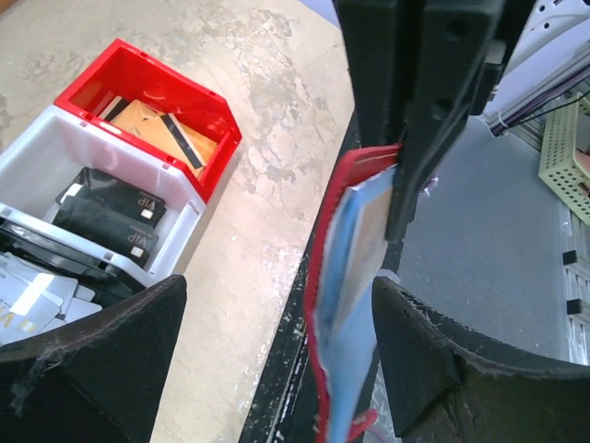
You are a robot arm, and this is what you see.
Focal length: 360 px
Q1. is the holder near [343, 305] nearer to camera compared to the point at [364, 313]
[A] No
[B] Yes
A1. [B]

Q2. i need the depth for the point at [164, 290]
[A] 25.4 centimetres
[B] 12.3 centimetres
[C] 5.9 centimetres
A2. [B]

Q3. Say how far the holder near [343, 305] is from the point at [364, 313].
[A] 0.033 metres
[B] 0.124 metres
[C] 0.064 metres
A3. [A]

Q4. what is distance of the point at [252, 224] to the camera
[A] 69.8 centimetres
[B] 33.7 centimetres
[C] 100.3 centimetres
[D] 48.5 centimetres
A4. [D]

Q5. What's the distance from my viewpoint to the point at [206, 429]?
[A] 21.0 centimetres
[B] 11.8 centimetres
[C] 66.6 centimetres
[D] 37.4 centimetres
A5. [D]

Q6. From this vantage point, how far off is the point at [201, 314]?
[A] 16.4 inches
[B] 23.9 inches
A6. [A]

